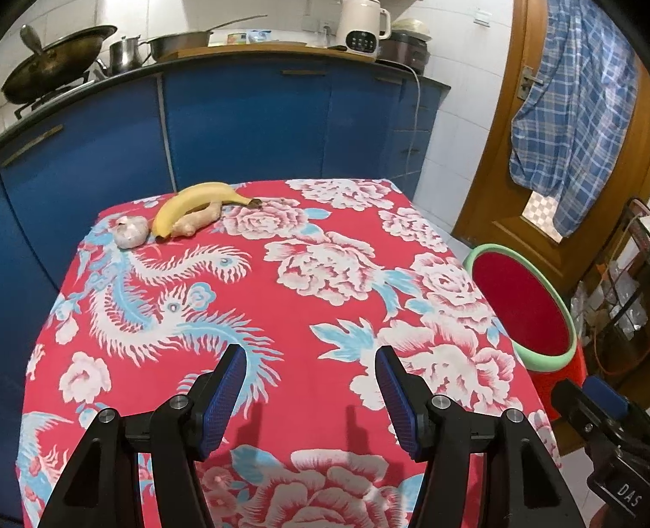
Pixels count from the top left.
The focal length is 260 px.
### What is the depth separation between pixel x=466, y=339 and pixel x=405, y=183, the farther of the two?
Approximately 1.048 metres

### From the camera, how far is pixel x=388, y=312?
Approximately 0.260 metres

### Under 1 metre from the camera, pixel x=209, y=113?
Yep

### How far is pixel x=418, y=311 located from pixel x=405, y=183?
Approximately 1.174 metres

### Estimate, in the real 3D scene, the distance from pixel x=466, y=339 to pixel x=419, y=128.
Approximately 1.156 metres

